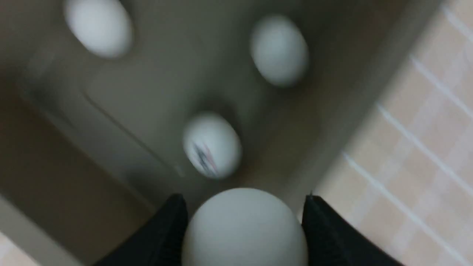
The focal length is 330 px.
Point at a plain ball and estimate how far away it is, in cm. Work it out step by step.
Location: (245, 232)
Edges: (187, 227), (301, 227)
Apparent size = 301 − 187 = 114 px
Actual size ≈ 3.4 cm
Distance = focal length × actual size / apparent size = 330 × 3.4 / 114 = 9.8 cm
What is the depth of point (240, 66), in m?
0.262
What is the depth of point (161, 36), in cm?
25.7
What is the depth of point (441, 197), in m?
0.274
